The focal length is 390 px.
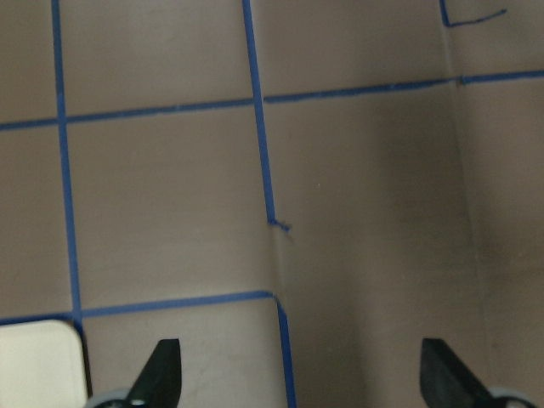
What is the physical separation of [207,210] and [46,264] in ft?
0.666

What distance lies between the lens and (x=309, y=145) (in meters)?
0.483

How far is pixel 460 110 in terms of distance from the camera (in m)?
0.489

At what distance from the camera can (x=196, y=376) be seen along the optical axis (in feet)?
1.517

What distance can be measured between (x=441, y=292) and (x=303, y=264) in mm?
168

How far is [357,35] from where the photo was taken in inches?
19.50

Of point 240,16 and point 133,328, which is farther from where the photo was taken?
point 240,16

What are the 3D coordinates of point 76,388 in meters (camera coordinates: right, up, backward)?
(-0.230, -0.213, -0.458)

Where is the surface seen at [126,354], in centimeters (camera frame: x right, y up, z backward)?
(-17.4, -17.6, -46.4)

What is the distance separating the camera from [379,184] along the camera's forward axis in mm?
481

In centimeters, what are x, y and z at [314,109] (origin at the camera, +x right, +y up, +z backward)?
(4.9, 11.9, -48.7)

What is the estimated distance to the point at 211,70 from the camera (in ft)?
1.608

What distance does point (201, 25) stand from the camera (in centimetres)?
49.5

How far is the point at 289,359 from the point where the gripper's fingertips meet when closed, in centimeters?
32.8

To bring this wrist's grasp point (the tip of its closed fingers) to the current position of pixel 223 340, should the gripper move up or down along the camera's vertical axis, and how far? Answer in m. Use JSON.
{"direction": "down", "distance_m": 0.102}

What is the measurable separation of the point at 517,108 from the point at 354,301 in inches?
12.38

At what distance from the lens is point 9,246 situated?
0.472 metres

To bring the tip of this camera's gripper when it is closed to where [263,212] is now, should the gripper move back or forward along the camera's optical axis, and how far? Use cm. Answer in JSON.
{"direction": "forward", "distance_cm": 31.7}

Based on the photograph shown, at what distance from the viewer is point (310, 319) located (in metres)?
0.468

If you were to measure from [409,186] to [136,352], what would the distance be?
1.251 feet

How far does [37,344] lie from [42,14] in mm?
406

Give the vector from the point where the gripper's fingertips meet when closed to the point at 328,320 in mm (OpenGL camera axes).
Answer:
(52, -79, -307)

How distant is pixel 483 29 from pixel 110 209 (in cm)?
51.7
